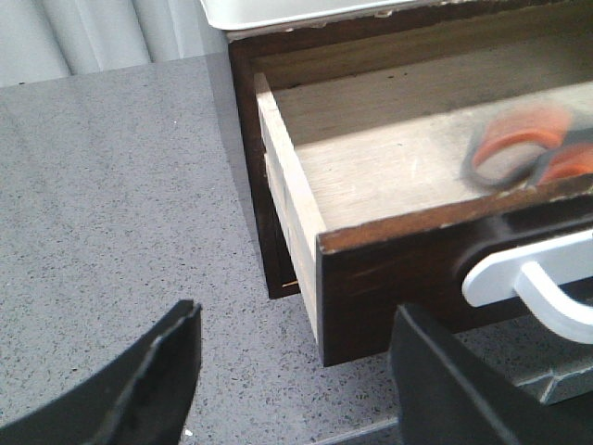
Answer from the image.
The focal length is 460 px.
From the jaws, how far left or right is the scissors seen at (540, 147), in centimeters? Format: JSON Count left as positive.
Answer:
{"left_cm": -15.8}
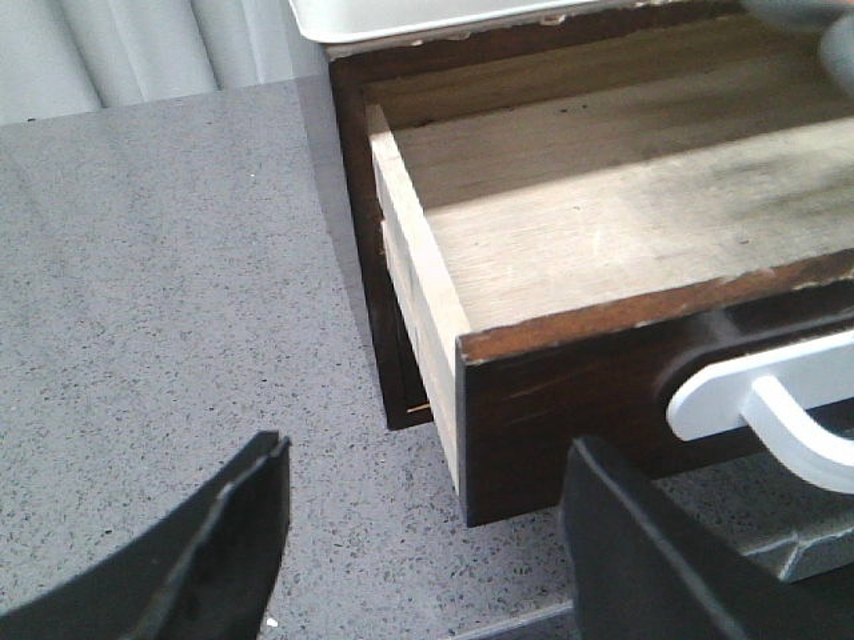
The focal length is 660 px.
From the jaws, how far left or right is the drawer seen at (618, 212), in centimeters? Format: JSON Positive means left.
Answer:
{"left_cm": -9.1}
